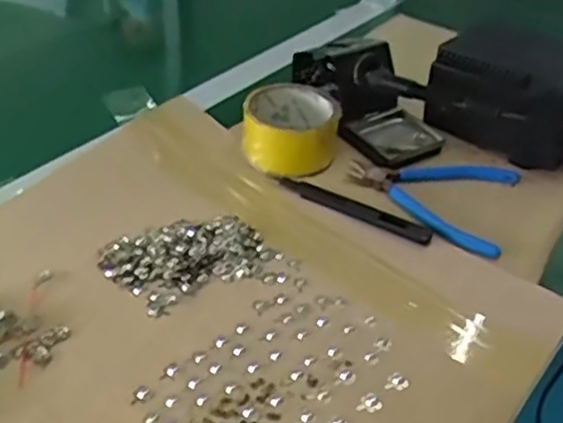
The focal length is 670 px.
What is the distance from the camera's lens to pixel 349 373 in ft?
1.42

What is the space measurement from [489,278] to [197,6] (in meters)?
0.92

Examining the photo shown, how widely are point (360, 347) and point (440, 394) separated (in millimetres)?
59

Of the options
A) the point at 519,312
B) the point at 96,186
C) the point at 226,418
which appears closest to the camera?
the point at 226,418

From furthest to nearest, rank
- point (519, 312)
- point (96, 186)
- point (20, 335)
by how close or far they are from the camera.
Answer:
point (96, 186) → point (519, 312) → point (20, 335)

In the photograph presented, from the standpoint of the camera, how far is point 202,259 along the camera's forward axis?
0.51 m

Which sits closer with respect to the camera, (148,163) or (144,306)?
(144,306)

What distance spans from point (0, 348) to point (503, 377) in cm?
33.5

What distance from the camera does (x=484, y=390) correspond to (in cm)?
43.9

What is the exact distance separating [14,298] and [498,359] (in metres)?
0.34

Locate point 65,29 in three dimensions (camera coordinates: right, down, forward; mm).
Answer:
(-382, -321, 1170)

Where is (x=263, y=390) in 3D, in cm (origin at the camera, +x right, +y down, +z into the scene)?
(-1.1, 11.3, 42.1)

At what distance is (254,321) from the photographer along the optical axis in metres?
0.47

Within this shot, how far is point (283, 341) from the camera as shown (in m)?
0.45

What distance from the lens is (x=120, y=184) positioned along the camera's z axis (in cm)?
56.7

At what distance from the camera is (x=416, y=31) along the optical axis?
893 mm

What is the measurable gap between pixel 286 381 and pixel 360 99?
333mm

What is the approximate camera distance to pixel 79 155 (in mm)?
580

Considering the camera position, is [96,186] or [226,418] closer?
[226,418]

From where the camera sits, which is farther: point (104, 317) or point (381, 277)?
point (381, 277)

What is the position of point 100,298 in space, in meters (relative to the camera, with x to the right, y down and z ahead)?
(-0.131, 0.063, 0.478)

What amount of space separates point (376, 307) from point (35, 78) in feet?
3.22

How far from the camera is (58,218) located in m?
0.53
